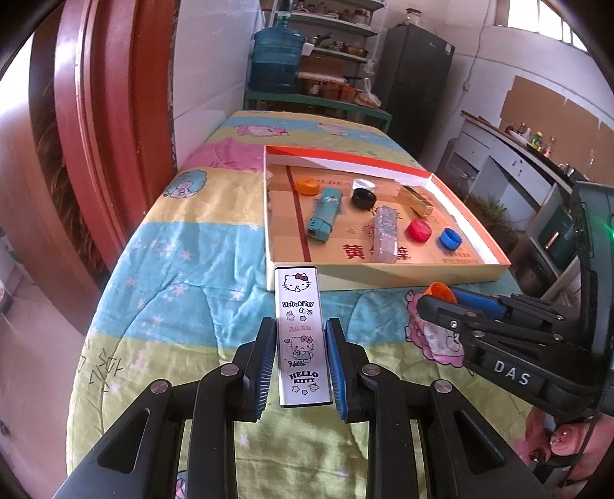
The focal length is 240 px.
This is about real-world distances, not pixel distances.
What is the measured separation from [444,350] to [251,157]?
1.180ft

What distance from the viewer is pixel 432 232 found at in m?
0.276

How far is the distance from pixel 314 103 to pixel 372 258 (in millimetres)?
1152

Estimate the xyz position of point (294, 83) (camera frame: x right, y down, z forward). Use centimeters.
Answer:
(-4.5, -94.6, 98.0)

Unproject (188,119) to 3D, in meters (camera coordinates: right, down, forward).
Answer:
(-0.185, -0.234, 0.299)

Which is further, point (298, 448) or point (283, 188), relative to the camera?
point (283, 188)

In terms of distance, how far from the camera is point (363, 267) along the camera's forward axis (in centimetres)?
16.8

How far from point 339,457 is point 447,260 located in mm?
238

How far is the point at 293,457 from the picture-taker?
0.101 m

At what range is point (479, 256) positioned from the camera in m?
0.268

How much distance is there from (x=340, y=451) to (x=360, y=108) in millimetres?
1368

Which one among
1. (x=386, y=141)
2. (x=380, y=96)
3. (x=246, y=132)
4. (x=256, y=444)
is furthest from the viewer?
(x=380, y=96)

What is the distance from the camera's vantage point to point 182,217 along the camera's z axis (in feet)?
0.721

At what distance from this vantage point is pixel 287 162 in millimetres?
325

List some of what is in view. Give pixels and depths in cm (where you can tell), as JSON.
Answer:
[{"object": "cap", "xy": [441, 291]}, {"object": "cartoon-print quilt", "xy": [180, 265], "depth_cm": 18.0}, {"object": "white Hello Kitty box", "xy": [299, 295], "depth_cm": 12.6}]

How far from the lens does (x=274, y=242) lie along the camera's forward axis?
0.214m

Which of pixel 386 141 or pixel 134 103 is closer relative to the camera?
pixel 134 103

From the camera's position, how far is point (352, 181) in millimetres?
331
